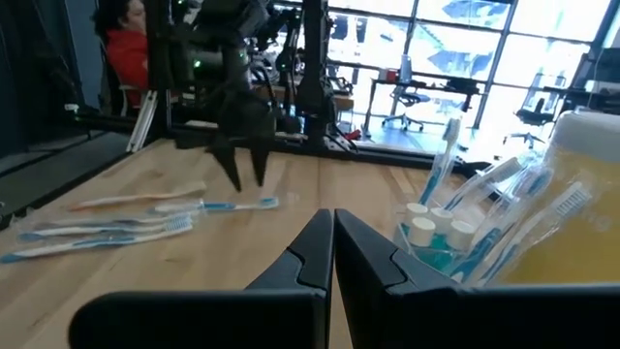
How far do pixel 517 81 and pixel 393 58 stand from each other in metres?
1.669

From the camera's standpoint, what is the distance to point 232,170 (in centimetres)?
45.5

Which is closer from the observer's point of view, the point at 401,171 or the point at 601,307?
the point at 601,307

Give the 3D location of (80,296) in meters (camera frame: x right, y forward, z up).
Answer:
(-0.212, 0.289, -0.116)

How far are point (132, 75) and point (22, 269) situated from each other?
2.109 meters

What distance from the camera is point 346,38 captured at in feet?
14.214

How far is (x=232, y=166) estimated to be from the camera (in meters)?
0.453

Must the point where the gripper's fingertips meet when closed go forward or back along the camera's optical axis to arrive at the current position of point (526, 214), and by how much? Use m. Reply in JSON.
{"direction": "forward", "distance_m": 0.153}

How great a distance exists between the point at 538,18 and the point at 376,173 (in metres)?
4.682

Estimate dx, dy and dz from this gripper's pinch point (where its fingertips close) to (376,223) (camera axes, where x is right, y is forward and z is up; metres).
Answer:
(0.094, 0.371, -0.061)

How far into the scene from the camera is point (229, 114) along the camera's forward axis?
43.0 cm

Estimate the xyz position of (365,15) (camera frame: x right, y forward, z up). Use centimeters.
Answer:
(78.3, 424.1, 212.5)

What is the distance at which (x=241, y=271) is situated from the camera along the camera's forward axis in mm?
345

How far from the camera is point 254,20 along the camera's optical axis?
0.427 metres

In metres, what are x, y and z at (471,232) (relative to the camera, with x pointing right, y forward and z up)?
(0.152, 0.290, -0.057)

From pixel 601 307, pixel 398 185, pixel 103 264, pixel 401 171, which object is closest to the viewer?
pixel 601 307

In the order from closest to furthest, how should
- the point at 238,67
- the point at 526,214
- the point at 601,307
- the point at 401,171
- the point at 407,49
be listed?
the point at 601,307 < the point at 526,214 < the point at 238,67 < the point at 401,171 < the point at 407,49

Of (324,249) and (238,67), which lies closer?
(324,249)

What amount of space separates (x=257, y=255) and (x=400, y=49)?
451.7cm

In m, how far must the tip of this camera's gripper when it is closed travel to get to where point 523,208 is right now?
0.233

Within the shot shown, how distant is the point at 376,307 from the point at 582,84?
464.6 cm

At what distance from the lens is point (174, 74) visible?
0.377 meters

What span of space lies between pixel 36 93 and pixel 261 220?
0.615m

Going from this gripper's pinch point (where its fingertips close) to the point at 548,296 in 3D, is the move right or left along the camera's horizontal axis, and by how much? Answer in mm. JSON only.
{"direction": "right", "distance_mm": 16}

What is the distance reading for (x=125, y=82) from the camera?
210.2 centimetres

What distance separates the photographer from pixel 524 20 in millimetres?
3966
